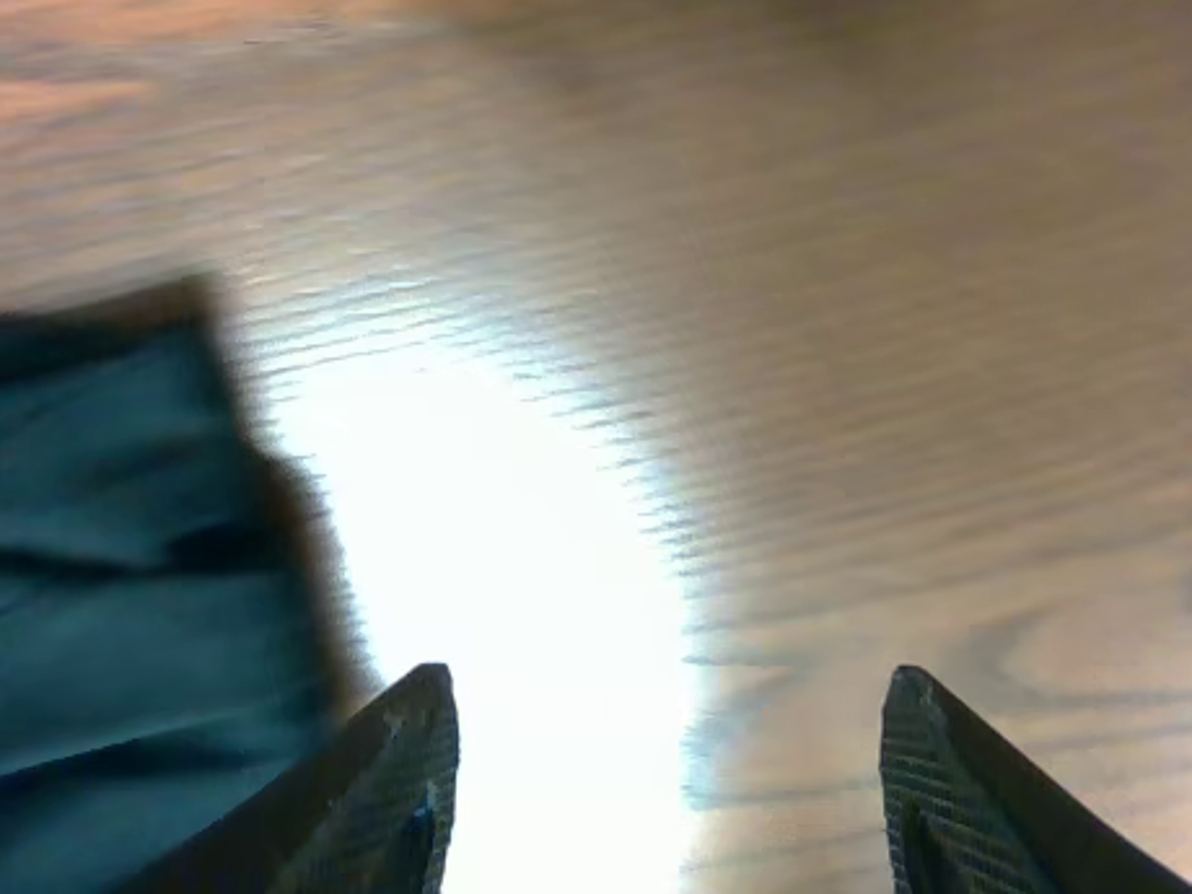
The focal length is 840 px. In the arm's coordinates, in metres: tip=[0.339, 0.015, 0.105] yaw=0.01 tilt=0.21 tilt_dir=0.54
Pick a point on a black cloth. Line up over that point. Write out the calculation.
Black cloth: at (89, 685)
Spot straight below the gripper: (586, 413)
Offset right in the image ≈ -0.128 m
Offset up in the image ≈ -0.066 m
Image right, in the arm's axes = (cos(yaw), sin(yaw)) = (cos(0.01), sin(0.01)) = (1.000, 0.010)
Image up, in the arm's axes = (-sin(yaw), cos(yaw)) = (-0.010, 1.000)
Move = offset right * image right + offset up * image up = -0.128 * (1.000, 0.010) + (-0.066) * (-0.010, 1.000) = (-0.127, -0.067) m
Target = tip + move = (0.339, 0.015) + (-0.127, -0.067) = (0.212, -0.052) m
Distance to move = sqrt((-0.127)^2 + (-0.067)^2) = 0.144 m
Lined up to begin with (within 0.02 m)? 0.144 >= 0.02, so no
